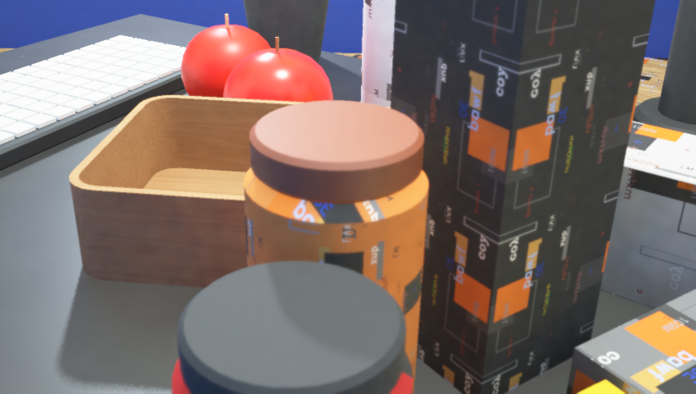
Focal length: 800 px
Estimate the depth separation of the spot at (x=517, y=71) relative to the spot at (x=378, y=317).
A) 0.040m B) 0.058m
A
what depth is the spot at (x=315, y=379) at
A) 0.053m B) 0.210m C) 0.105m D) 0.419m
B
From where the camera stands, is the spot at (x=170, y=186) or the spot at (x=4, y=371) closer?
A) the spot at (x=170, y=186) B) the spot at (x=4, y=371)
B
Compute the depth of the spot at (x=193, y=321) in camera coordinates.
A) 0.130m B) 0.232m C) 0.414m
B
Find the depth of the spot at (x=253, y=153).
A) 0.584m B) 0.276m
B
